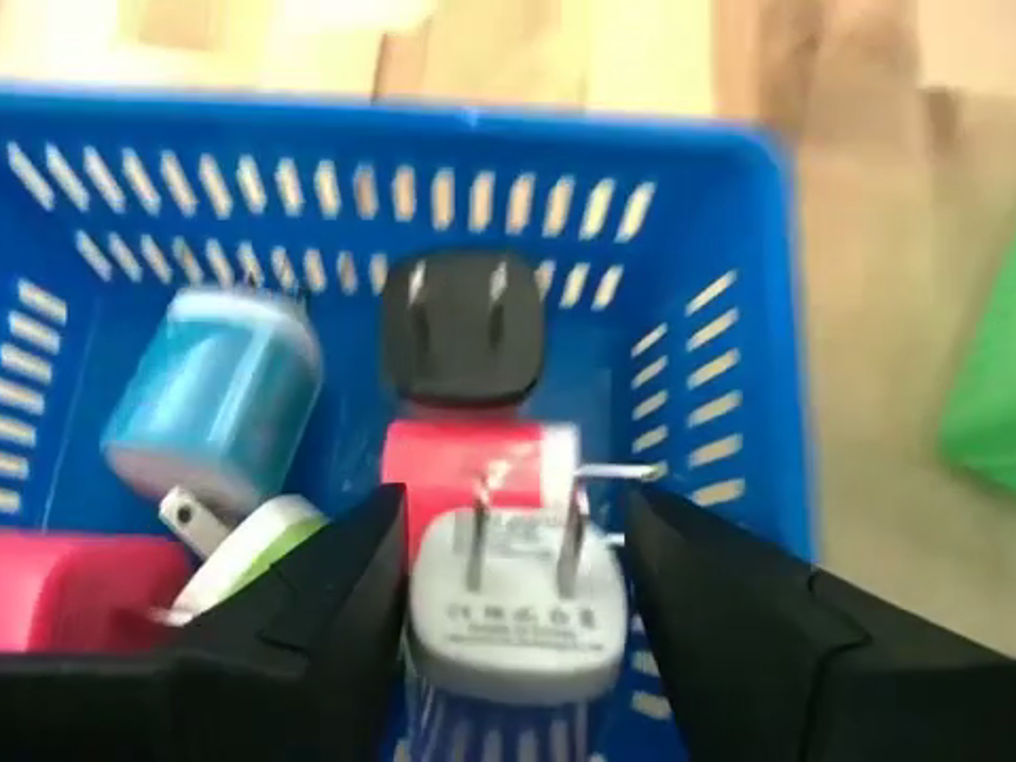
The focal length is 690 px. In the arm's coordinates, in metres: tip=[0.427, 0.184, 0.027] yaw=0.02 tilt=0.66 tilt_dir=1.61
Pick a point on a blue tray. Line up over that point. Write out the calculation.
Blue tray: at (741, 337)
Where the gripper would land: (524, 506)
Offset right in the picture ~ 0.035 m
Offset up in the picture ~ 0.026 m
Picture right, in the arm's axes = (cos(yaw), sin(yaw)) = (cos(0.02), sin(0.02)) = (1.000, 0.020)
Picture up, in the arm's axes = (-sin(yaw), cos(yaw)) = (-0.020, 1.000)
Move = offset right * picture right + offset up * picture up = 0.035 * (1.000, 0.020) + 0.026 * (-0.020, 1.000) = (0.034, 0.027) m
Goal = tip + move = (0.427, 0.184) + (0.034, 0.027) = (0.461, 0.211) m
Distance to move = sqrt(0.034**2 + 0.027**2) = 0.043 m
Lined up before the move (within 0.02 m)? 0.043 >= 0.02, so no
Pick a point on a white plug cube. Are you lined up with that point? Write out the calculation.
White plug cube: at (517, 606)
Where the gripper would land: (524, 506)
Offset right in the picture ~ -0.002 m
Offset up in the picture ~ -0.015 m
Picture right, in the arm's axes = (cos(yaw), sin(yaw)) = (cos(0.02), sin(0.02)) = (1.000, 0.020)
Picture up, in the arm's axes = (-sin(yaw), cos(yaw)) = (-0.020, 1.000)
Move = offset right * picture right + offset up * picture up = -0.002 * (1.000, 0.020) + (-0.015) * (-0.020, 1.000) = (-0.002, -0.015) m
Goal = tip + move = (0.427, 0.184) + (-0.002, -0.015) = (0.425, 0.169) m
Distance to move = sqrt((-0.002)**2 + (-0.015)**2) = 0.015 m
Lined up (within 0.02 m)? 0.015 < 0.02, so yes
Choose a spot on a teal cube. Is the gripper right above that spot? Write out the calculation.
Teal cube: at (212, 413)
Where the gripper would land: (524, 506)
Offset right in the picture ~ -0.053 m
Offset up in the picture ~ 0.016 m
Picture right, in the arm's axes = (cos(yaw), sin(yaw)) = (cos(0.02), sin(0.02)) = (1.000, 0.020)
Picture up, in the arm's axes = (-sin(yaw), cos(yaw)) = (-0.020, 1.000)
Move = offset right * picture right + offset up * picture up = -0.053 * (1.000, 0.020) + 0.016 * (-0.020, 1.000) = (-0.053, 0.015) m
Goal = tip + move = (0.427, 0.184) + (-0.053, 0.015) = (0.374, 0.199) m
Distance to move = sqrt((-0.053)**2 + 0.015**2) = 0.055 m
Lined up (within 0.02 m)? 0.055 >= 0.02, so no
